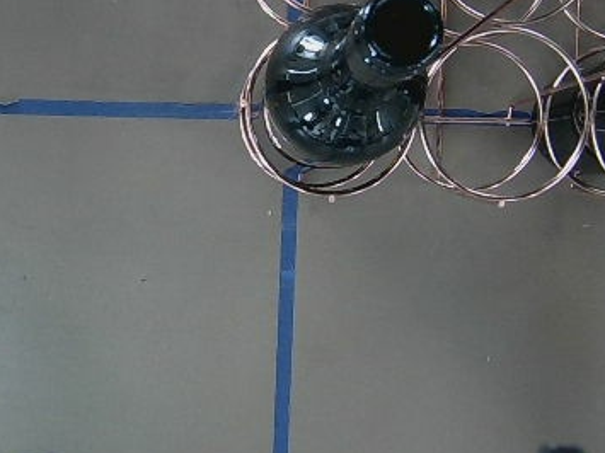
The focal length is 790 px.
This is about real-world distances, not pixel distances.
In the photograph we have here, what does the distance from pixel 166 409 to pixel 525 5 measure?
1.146 feet

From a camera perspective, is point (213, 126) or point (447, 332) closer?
point (213, 126)

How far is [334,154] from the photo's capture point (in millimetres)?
345

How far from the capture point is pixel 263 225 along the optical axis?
50.8 centimetres

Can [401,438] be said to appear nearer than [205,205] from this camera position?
No

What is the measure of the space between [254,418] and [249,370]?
32 mm

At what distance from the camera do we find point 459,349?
533 mm

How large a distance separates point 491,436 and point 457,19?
0.902ft

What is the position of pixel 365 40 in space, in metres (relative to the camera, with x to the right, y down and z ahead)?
(0.020, -0.059, 0.246)

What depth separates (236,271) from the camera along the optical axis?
1.673ft

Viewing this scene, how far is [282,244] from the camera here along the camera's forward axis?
0.511m

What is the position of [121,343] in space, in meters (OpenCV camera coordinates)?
(-0.117, 0.076, 0.508)

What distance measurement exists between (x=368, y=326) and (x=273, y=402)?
80 millimetres

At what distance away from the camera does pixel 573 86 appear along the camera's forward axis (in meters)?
0.444

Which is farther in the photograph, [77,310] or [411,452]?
[411,452]

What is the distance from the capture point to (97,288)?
0.501 m

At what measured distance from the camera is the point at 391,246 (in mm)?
519

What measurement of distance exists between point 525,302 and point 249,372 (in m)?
0.186

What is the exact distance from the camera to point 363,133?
33.6 centimetres

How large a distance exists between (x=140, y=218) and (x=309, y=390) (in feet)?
0.516

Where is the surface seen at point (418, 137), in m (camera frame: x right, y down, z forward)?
(0.074, -0.058, 0.513)
